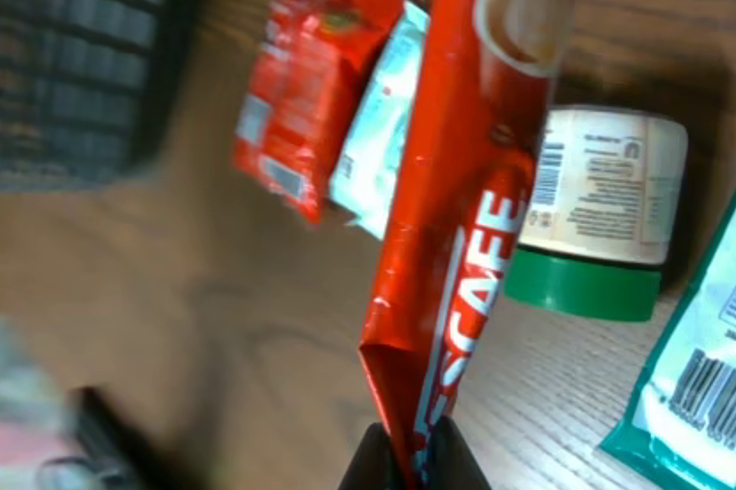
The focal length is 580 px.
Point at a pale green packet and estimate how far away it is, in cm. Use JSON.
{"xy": [362, 181], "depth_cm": 35.1}
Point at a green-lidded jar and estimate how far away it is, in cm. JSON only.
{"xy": [591, 252], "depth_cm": 22.3}
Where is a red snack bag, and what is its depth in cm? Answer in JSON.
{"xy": [336, 13], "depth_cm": 36.5}
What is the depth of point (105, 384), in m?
0.614
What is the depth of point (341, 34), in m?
0.358
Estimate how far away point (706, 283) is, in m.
0.248
